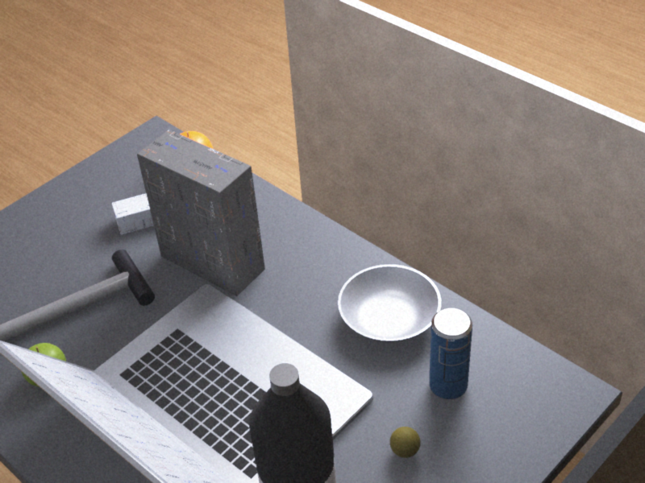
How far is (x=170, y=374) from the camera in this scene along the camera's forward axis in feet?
4.541

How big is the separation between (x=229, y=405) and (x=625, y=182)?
753 mm

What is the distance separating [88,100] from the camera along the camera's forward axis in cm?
316.0

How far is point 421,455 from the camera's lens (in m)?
1.281

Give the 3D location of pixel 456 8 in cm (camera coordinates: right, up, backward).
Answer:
(46.9, 81.6, -343.9)

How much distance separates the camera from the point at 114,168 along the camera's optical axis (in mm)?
1741

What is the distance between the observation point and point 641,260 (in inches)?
66.32

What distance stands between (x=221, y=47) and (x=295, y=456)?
2505 millimetres

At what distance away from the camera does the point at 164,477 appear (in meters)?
1.077

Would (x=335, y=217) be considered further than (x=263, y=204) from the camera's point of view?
Yes

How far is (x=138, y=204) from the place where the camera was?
1.611 m

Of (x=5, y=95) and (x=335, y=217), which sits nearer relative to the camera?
(x=335, y=217)

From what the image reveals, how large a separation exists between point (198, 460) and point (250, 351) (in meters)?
0.206

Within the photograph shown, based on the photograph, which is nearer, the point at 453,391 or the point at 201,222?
the point at 453,391

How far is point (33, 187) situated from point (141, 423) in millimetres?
1755

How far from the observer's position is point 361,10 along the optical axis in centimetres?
183.7

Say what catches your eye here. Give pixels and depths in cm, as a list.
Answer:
- can [450,352]: 126.9 cm
- bottle [292,432]: 101.1 cm

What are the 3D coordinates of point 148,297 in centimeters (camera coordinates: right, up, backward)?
(-26.3, -8.5, -149.1)
